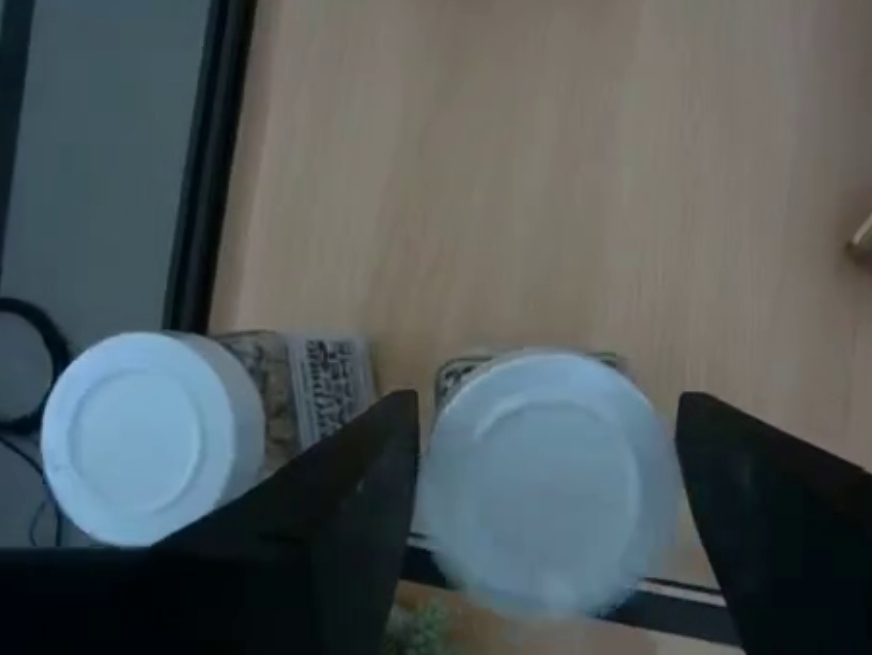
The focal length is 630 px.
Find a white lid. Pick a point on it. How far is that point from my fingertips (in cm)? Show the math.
Where the fingertips would meet: pixel (555, 421), depth: about 11.0 cm
White lid: pixel (154, 411), depth: about 12.5 cm
Forward = object depth - fingertip depth = 12.5 - 11.0 = 1.5 cm
Right of the fingertips: about -7.9 cm
Down from the fingertips: about 0.1 cm
Straight-line distance = sqrt(forward^2 + right^2 + down^2) = sqrt(1.5^2 + (-7.9)^2 + 0.1^2) = 8.0 cm
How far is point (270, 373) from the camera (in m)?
0.15
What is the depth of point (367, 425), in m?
0.09
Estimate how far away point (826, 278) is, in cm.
35.2
